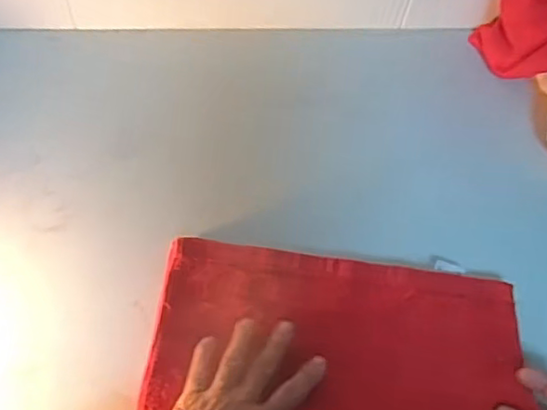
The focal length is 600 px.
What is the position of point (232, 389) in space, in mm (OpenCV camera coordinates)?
(-34, 146, 471)

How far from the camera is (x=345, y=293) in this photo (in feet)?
1.815

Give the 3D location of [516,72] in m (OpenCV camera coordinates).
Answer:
(0.273, -0.149, 0.689)

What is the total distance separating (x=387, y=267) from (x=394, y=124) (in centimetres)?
24.2

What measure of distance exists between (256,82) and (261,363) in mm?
380

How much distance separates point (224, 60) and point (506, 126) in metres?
0.346

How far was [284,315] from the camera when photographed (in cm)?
54.5

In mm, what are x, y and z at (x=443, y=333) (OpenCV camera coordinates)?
(148, 114, 533)

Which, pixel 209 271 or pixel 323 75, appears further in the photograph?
pixel 323 75

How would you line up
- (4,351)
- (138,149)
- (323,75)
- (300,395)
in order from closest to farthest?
1. (300,395)
2. (4,351)
3. (138,149)
4. (323,75)

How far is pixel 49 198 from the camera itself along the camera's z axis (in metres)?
0.595

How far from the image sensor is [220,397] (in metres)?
0.463

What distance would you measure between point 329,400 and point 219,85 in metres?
0.400

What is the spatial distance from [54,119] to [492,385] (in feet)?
1.690

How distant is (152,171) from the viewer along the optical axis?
0.674 m

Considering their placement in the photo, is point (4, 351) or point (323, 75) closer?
point (4, 351)

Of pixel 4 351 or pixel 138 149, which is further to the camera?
pixel 138 149

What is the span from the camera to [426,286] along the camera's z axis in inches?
21.98

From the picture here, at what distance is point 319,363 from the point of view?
1.630 feet

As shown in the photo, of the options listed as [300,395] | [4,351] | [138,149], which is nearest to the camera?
[300,395]

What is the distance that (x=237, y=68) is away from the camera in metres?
0.745

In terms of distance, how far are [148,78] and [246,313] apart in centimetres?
32.4

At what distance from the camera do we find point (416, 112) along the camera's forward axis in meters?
0.746
